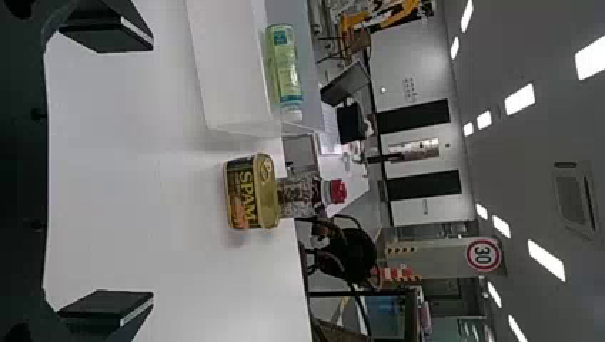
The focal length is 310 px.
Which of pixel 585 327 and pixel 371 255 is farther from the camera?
pixel 585 327

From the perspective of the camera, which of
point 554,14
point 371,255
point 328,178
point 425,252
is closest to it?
point 328,178

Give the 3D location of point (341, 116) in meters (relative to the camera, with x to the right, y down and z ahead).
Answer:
(0.177, -0.275, 1.593)

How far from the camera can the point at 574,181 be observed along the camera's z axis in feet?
11.335

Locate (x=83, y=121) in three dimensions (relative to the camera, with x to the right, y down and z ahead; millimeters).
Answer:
(-180, -39, 247)

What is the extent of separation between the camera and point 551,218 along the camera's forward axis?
4229 millimetres

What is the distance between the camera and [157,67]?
0.337 meters

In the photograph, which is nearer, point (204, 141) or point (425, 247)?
point (204, 141)

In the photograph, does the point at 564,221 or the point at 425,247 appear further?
the point at 425,247

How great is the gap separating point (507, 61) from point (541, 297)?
3.881 metres

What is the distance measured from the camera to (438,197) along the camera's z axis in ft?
25.338

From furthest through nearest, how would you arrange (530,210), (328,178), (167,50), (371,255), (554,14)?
(530,210)
(554,14)
(371,255)
(328,178)
(167,50)

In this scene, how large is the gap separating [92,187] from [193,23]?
261 millimetres

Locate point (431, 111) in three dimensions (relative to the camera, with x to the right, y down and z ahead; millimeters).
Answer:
(3052, -1421, 7588)

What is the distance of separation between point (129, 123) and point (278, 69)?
0.334m

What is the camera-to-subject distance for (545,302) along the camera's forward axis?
487.9cm

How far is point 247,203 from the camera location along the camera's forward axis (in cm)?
40.3

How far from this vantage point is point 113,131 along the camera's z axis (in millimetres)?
272

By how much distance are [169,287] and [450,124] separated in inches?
322.99

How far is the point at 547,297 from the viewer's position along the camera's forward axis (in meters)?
4.805

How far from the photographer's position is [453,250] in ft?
23.070

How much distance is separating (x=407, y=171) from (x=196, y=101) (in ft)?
25.766

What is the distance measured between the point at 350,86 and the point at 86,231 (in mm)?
1316
